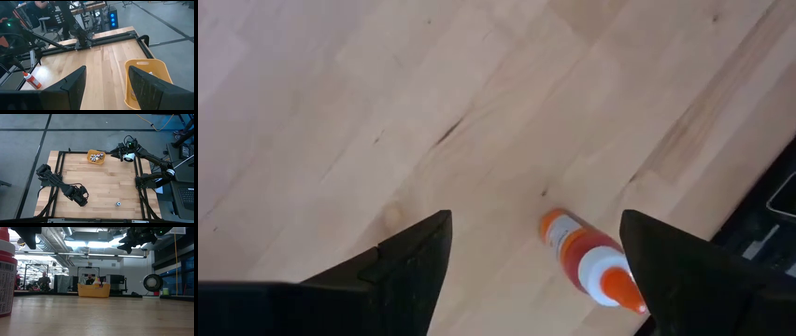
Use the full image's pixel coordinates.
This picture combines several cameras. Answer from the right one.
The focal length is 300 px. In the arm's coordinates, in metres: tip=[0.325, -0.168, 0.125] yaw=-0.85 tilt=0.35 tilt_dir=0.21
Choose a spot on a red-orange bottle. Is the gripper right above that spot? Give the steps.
Red-orange bottle: at (577, 257)
Spot straight below the gripper: (483, 188)
Offset right in the image ~ 0.044 m
Offset up in the image ~ -0.033 m
Image right, in the arm's axes = (cos(yaw), sin(yaw)) = (cos(-0.85), sin(-0.85)) = (0.660, -0.751)
Image up, in the arm's axes = (-sin(yaw), cos(yaw)) = (0.751, 0.660)
Move = offset right * image right + offset up * image up = 0.044 * (0.660, -0.751) + (-0.033) * (0.751, 0.660) = (0.004, -0.055) m
Target = tip + move = (0.325, -0.168) + (0.004, -0.055) = (0.329, -0.223) m
Length of the move = sqrt(0.004**2 + (-0.055)**2) = 0.055 m
Lined up (within 0.02 m)? 0.055 >= 0.02, so no
